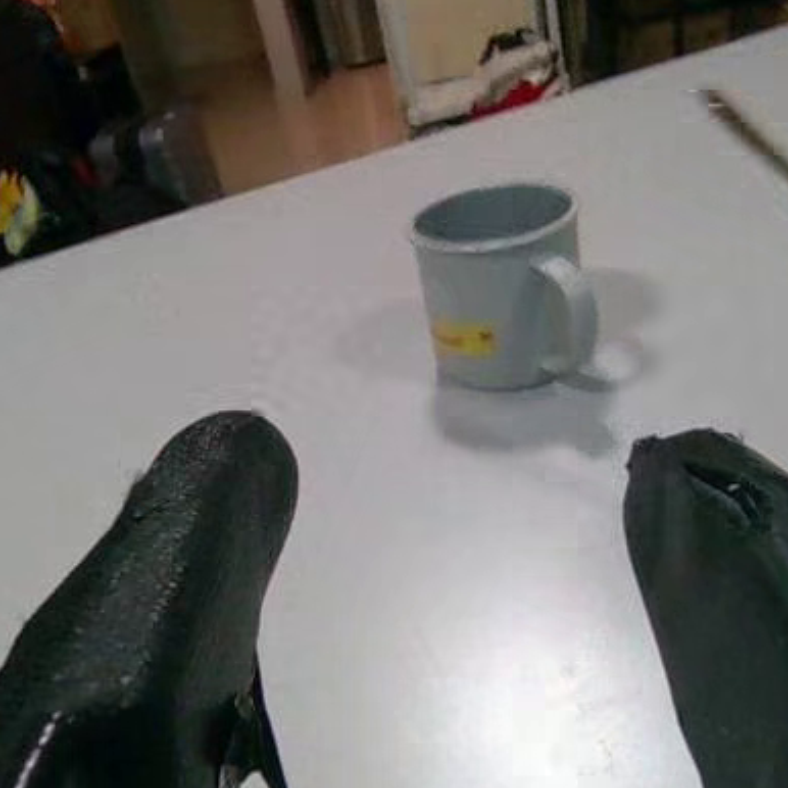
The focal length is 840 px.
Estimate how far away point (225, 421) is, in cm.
9.3
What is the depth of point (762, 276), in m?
0.448
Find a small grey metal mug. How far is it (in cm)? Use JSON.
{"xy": [503, 282], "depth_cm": 36.6}
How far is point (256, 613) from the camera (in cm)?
8.8
